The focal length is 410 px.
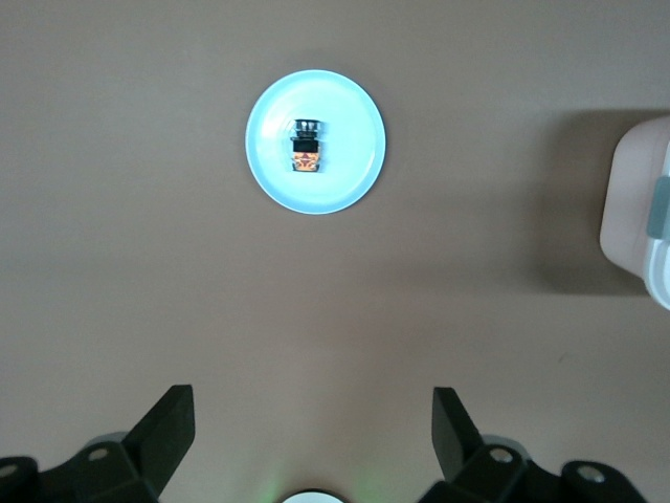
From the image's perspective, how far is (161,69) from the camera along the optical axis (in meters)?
0.537

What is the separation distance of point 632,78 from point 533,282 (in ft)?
0.969

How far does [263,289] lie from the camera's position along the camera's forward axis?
60.9 centimetres

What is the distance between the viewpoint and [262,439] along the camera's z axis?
26.52 inches

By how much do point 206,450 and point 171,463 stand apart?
2.068 feet

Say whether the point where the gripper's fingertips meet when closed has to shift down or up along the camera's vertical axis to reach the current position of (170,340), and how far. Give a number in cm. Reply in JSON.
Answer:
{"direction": "down", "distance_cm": 6.9}

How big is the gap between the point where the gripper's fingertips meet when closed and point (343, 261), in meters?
0.434

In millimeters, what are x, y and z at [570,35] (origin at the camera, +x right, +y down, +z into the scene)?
(296, -282, 513)

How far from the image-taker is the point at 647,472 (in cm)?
66.8

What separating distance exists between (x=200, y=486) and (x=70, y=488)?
28.36 inches

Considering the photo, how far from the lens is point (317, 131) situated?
1.781 ft

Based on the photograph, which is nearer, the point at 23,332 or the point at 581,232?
the point at 581,232

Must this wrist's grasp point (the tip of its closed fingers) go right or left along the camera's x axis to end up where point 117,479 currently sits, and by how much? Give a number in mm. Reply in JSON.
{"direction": "left", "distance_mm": 40}

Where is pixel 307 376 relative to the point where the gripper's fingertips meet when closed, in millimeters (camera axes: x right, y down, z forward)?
(-39, 129, 478)

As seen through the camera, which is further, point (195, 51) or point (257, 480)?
point (257, 480)

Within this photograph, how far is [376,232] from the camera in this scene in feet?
1.912

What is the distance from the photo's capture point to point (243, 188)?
0.573 metres

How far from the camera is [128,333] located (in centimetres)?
63.3

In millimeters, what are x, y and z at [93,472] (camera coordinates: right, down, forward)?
(-59, 52, 97)

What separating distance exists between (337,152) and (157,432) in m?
0.475

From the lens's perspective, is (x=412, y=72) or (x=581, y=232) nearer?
(x=412, y=72)

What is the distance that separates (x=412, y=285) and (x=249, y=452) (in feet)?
1.298

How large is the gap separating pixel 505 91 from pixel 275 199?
0.337 meters

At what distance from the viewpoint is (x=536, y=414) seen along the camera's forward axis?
648mm

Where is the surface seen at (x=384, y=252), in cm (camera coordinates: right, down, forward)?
(6.7, -0.6, 58.9)

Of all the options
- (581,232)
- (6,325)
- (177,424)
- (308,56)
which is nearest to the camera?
(177,424)

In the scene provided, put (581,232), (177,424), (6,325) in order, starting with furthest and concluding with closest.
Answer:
(6,325) > (581,232) > (177,424)
